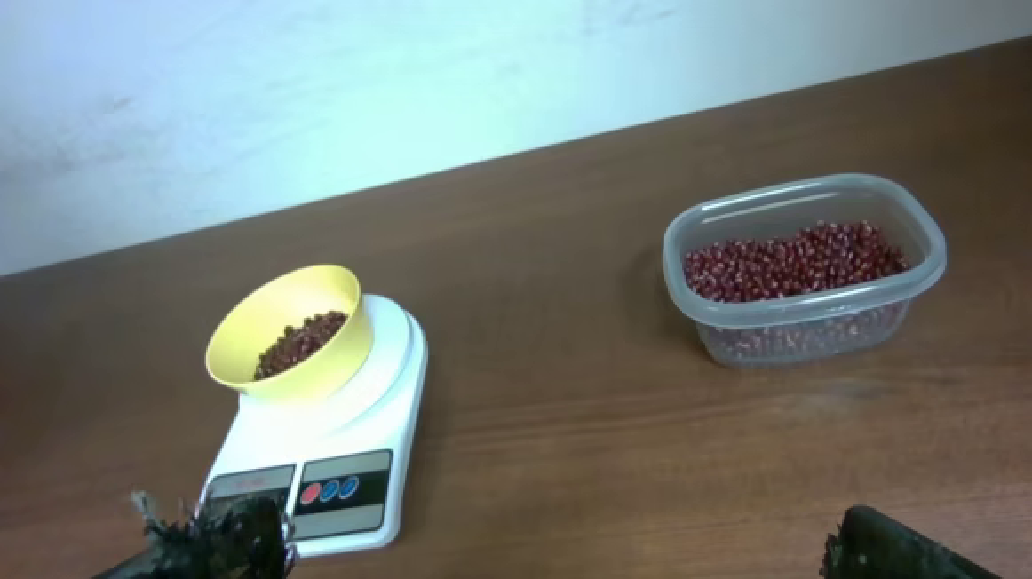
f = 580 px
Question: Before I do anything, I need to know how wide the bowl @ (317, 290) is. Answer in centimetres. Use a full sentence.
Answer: Width-wise, the bowl @ (317, 290) comes in at 11.9 cm.

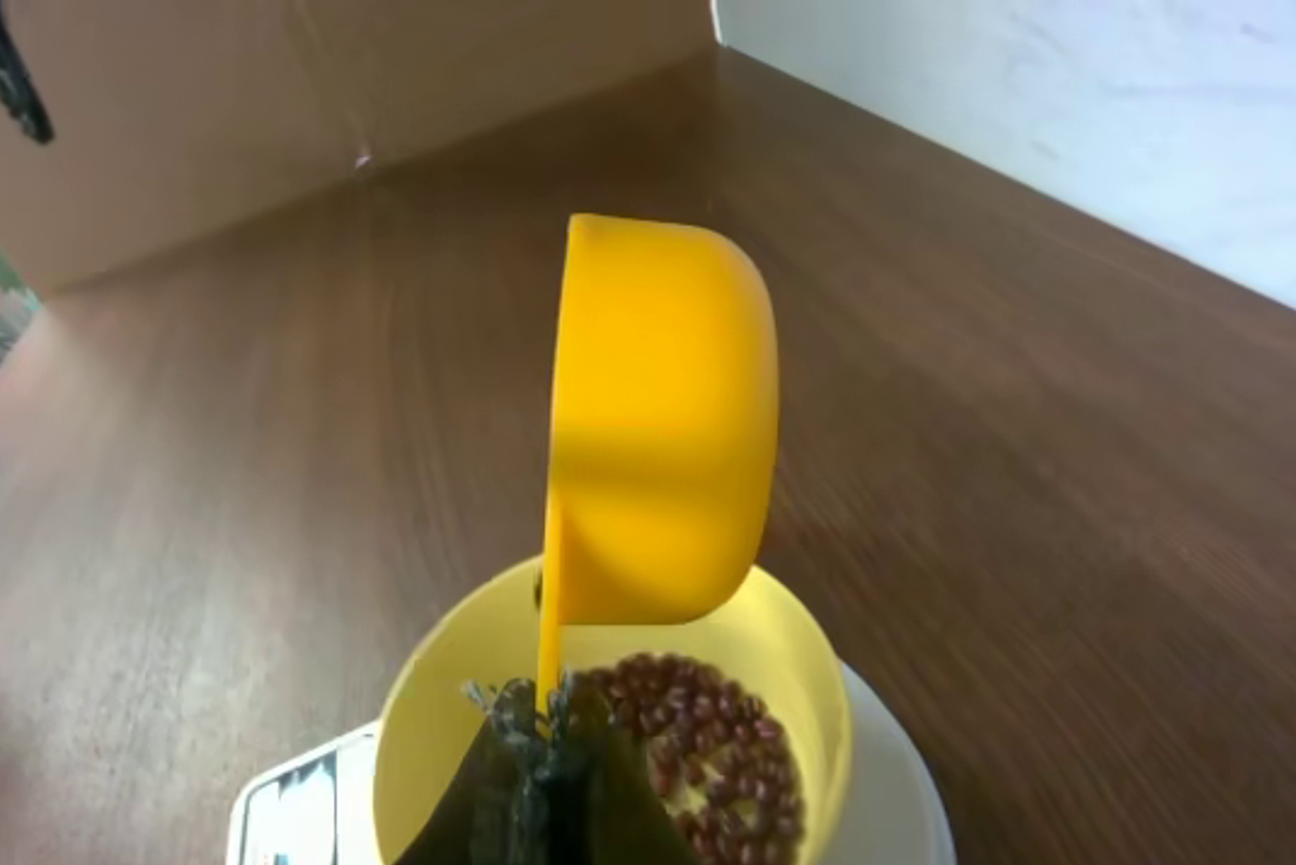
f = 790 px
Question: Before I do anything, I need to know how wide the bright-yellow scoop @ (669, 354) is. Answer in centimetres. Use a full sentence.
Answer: Width-wise, the bright-yellow scoop @ (669, 354) comes in at 2.9 cm.

